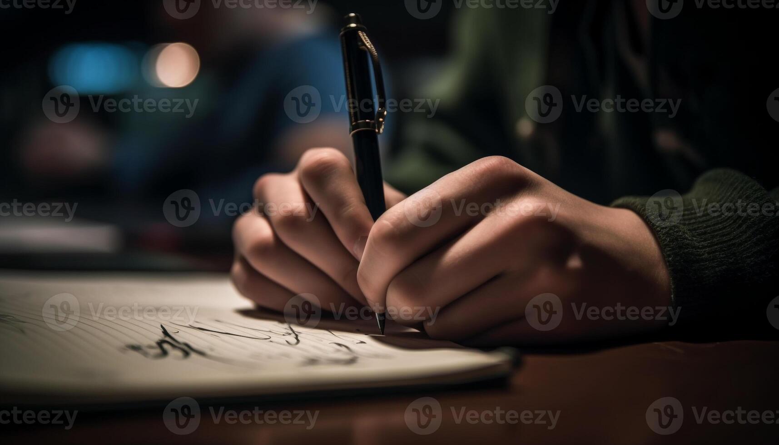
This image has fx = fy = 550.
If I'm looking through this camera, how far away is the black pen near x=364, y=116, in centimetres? about 21.9 centimetres
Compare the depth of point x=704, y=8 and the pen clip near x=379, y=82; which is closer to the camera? the pen clip near x=379, y=82
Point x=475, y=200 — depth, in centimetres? about 19.1 centimetres
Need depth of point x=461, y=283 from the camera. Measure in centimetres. about 18.6 centimetres
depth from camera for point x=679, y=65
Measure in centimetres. about 31.9 centimetres
